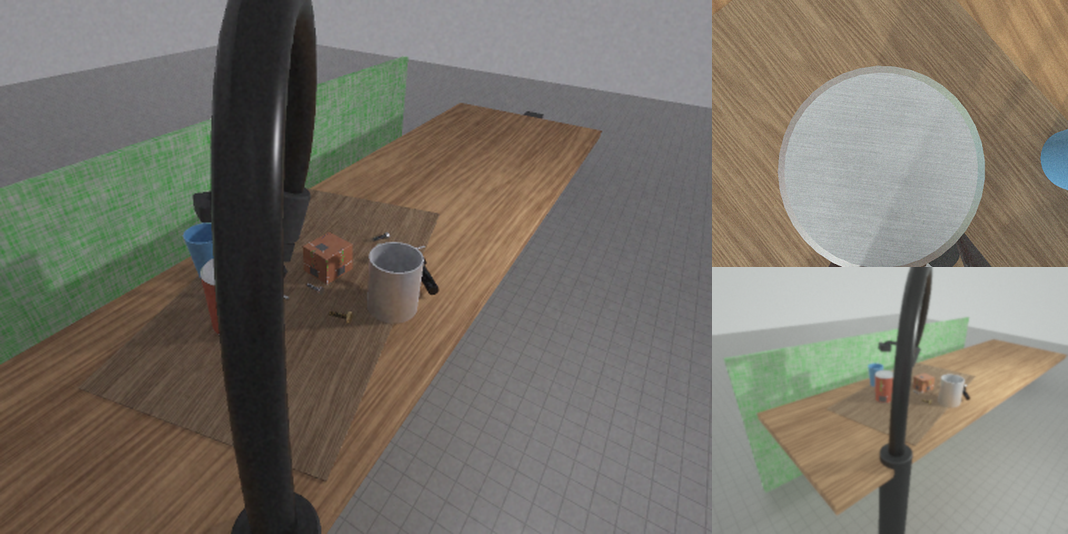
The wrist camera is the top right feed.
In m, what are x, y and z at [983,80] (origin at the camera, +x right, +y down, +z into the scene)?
(0.076, -0.044, 0.198)

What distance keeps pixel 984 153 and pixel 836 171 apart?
144 millimetres

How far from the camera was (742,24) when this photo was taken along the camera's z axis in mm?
204

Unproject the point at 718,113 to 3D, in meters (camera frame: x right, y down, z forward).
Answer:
(-0.137, -0.016, 0.197)

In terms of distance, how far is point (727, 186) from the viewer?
0.631 feet

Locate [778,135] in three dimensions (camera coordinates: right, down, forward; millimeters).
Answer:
(-89, 2, 195)

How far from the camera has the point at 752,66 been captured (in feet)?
0.658

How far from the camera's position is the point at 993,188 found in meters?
0.191

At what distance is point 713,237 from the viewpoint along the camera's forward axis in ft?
0.620

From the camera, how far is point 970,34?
202 millimetres

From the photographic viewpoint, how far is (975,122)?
19.5 cm

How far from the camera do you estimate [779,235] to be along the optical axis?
189 mm

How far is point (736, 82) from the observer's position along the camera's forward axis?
0.199 m
